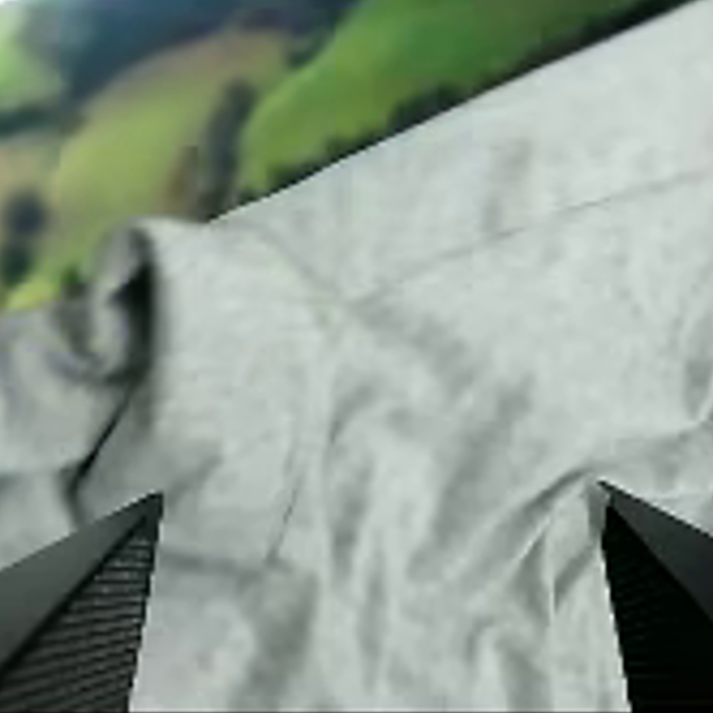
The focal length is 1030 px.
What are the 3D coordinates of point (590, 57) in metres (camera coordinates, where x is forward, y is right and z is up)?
(0.427, 0.097, 0.124)

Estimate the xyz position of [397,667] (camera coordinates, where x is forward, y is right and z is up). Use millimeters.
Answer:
(409, 16, -124)

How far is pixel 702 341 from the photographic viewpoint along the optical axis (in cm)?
48.8

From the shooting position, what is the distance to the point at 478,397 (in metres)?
0.416

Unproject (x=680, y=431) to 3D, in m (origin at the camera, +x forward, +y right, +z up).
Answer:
(0.489, 0.154, -0.036)

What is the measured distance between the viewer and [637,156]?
448mm

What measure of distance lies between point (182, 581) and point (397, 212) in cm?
15.4

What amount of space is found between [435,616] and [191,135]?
21.3 cm

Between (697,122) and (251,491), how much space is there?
26.6 cm

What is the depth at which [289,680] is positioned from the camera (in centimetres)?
38.3

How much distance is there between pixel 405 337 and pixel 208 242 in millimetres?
88

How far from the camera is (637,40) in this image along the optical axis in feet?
1.442

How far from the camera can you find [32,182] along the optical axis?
0.316 meters

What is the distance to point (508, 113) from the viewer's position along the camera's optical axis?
408mm

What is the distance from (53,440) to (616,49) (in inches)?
10.97

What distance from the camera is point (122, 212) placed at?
13.09 inches

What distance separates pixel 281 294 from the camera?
36.2 centimetres

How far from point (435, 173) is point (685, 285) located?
0.497 ft
